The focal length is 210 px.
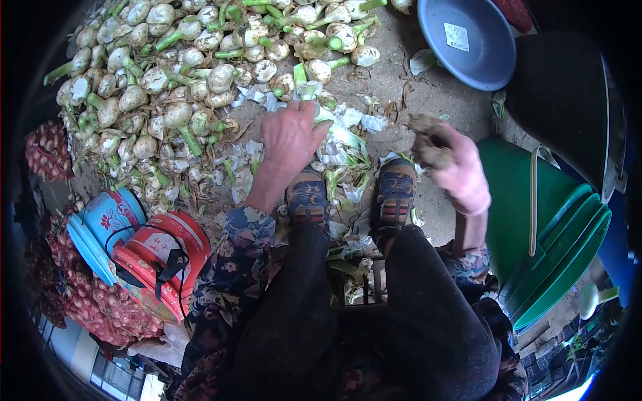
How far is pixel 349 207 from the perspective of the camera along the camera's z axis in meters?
0.477

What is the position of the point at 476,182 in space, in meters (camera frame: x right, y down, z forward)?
(0.168, -0.030, 0.182)

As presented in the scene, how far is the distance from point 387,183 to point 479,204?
0.225 meters

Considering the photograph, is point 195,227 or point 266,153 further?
point 195,227

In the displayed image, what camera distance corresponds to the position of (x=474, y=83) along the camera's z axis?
0.235 m

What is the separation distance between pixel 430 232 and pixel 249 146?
1.664ft

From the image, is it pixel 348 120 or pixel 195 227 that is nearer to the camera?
pixel 348 120

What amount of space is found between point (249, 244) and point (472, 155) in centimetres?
29.6

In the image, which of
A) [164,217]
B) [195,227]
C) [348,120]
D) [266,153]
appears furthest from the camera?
[195,227]

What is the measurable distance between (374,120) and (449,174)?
8.36 inches

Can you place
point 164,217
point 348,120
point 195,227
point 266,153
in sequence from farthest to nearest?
point 195,227
point 164,217
point 348,120
point 266,153

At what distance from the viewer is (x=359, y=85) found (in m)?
0.330

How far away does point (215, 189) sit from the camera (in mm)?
450

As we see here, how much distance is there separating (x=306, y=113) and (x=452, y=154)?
0.182 m

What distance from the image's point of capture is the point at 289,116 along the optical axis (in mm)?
235

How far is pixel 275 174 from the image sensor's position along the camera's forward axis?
25.5cm

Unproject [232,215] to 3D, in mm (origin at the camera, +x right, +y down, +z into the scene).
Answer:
(-126, 8, 261)

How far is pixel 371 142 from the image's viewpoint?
0.396m

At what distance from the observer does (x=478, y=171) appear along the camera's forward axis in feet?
0.598

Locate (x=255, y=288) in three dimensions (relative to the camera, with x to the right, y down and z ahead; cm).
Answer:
(-9.6, 10.8, 25.6)

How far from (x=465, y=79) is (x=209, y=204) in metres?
0.622

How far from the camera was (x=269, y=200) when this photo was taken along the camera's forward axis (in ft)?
0.854
